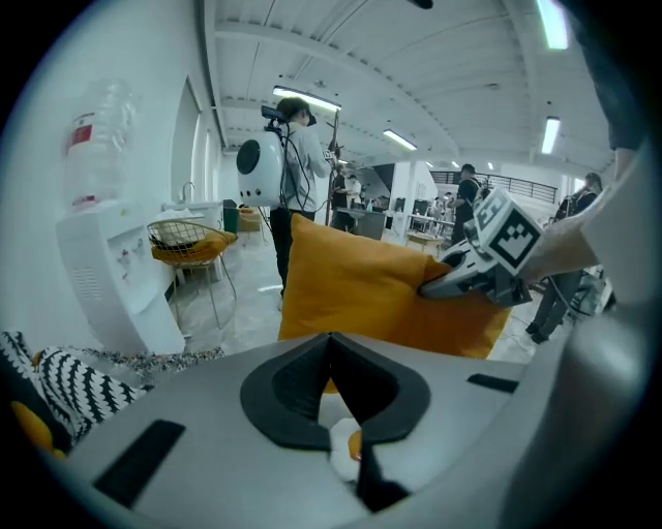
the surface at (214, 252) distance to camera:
769 mm
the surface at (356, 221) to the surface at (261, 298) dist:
2071 mm
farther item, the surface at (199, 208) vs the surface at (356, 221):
The surface at (356, 221)
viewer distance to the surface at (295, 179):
845 mm
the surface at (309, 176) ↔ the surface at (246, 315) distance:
1067 mm
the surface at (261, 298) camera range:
1283 mm
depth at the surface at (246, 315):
1046 mm
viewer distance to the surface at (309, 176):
882 mm
